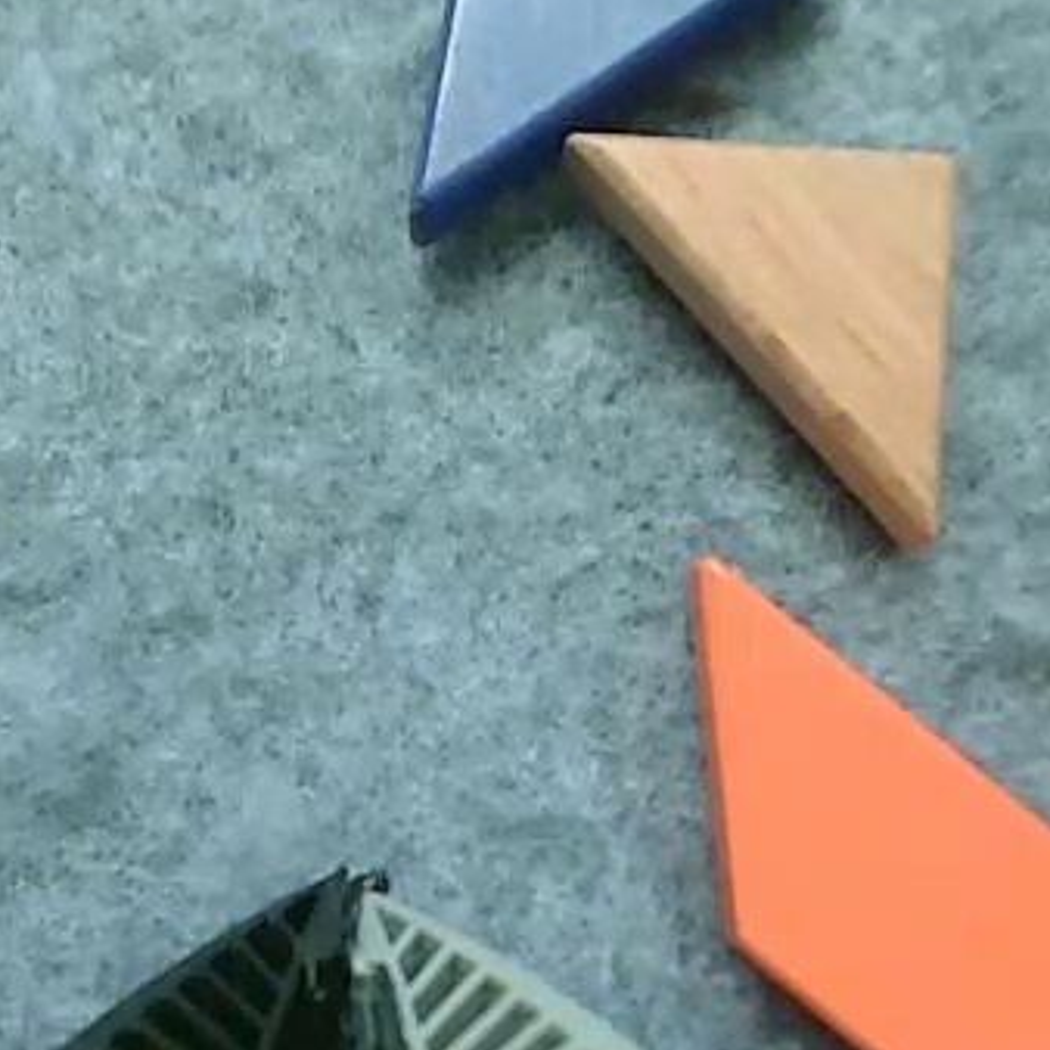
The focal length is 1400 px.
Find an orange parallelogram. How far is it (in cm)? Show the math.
Position in the image: (936, 936)
Opposite edges: (850, 1043), (1038, 815)
Size in pixels = sqrt((1038 - 850)^2 + (1043 - 815)^2) = 296 px
Actual size: about 2.5 cm
Distance = focal length * actual size / size in pixels = 1400 * 2.5 / 296 = 11.8 cm
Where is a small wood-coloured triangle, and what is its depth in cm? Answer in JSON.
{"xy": [806, 274], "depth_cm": 12.4}
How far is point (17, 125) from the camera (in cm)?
13.7
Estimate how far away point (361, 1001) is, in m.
0.113
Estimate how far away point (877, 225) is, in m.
0.124
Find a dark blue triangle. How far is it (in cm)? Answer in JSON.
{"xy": [576, 38], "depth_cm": 12.5}
